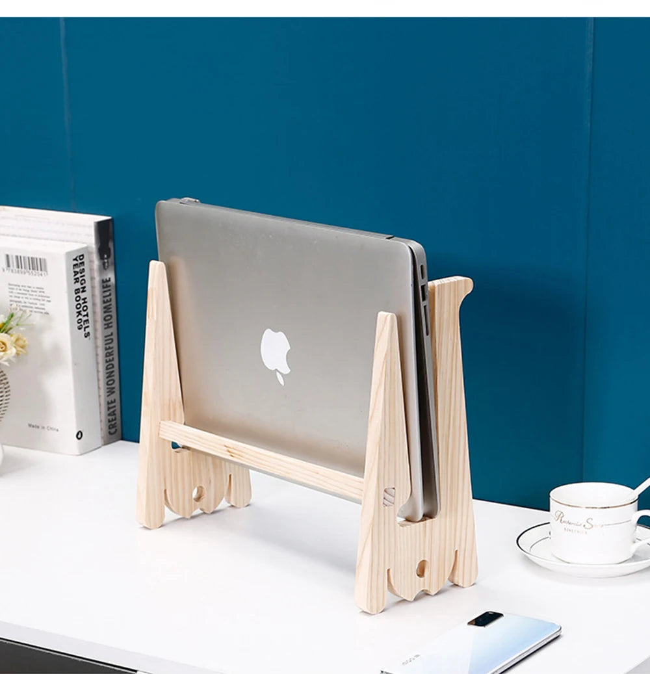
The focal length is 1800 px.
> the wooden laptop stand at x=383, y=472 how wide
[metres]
Approximately 0.28 meters
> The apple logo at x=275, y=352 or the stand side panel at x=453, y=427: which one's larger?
The stand side panel
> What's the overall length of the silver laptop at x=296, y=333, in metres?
Approximately 0.32 meters
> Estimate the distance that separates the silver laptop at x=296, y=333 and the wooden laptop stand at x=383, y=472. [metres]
Approximately 0.15 meters
